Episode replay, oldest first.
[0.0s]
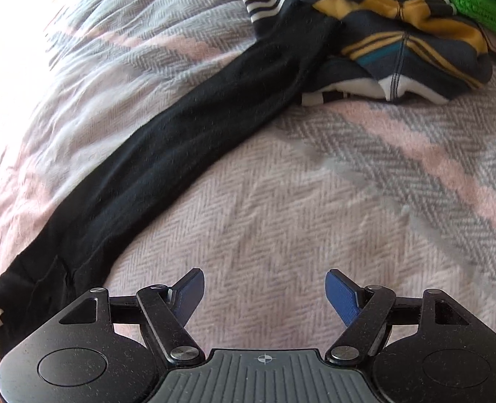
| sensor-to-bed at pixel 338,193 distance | 180 mm |
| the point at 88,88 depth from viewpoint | 353 mm |
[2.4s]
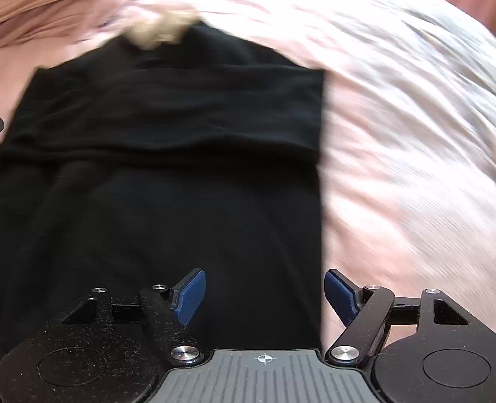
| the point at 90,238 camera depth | 216 mm |
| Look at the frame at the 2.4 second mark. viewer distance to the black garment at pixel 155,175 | 252 mm |
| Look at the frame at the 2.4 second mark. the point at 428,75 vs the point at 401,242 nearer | the point at 401,242 |
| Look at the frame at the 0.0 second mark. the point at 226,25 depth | 276 mm |
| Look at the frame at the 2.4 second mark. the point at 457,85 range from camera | 402 mm |
